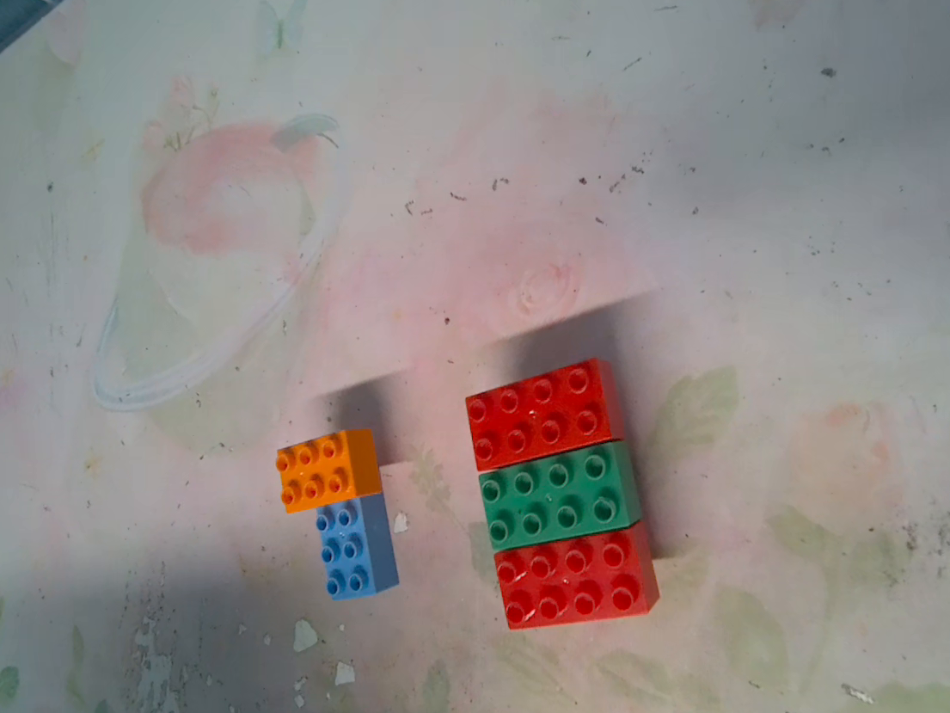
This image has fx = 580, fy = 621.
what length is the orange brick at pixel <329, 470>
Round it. about 5 centimeters
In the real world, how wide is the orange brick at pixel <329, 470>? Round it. about 3 centimeters
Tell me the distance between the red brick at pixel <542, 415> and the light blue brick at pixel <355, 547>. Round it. about 13 centimeters
